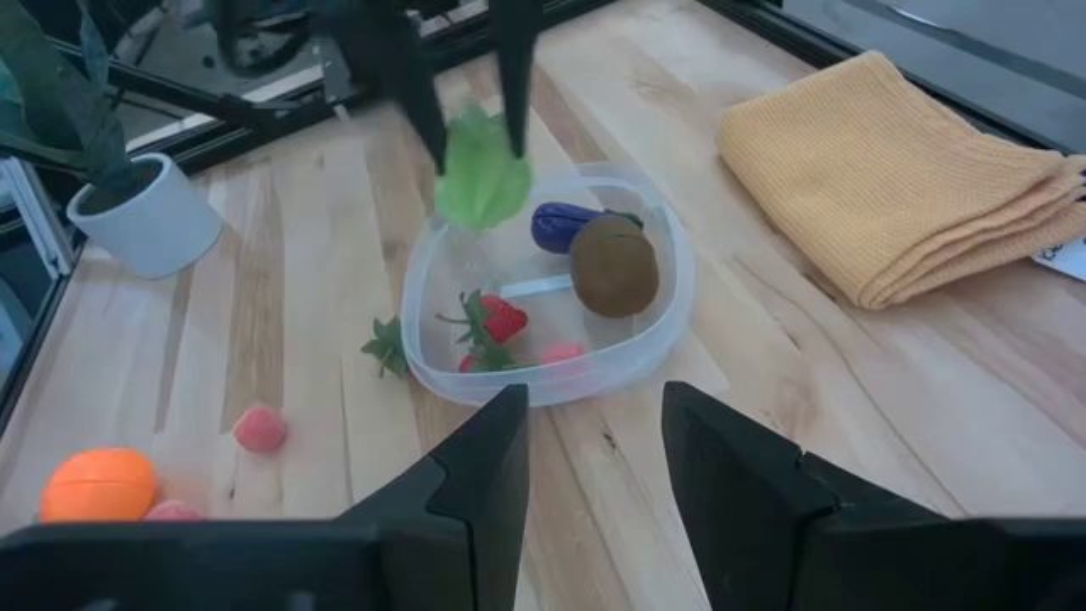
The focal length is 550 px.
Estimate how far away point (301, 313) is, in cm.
43.0
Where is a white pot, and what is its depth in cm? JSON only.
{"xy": [145, 213], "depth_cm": 47.2}
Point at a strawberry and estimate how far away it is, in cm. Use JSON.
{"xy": [387, 345], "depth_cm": 35.0}
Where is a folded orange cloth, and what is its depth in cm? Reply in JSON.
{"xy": [900, 170], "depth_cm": 33.5}
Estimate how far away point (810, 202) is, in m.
0.344
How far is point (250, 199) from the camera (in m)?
0.567
